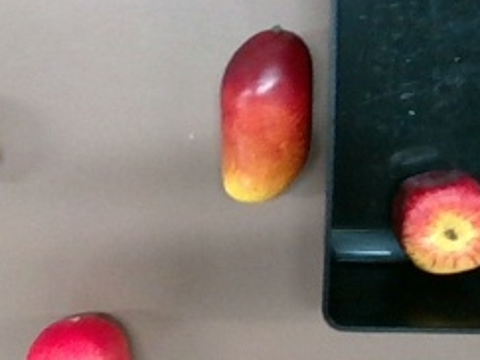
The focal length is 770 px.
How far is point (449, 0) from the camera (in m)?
0.538
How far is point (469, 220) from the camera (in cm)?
50.3
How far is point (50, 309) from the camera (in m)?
0.594
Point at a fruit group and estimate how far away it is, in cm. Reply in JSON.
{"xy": [265, 95], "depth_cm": 50.0}
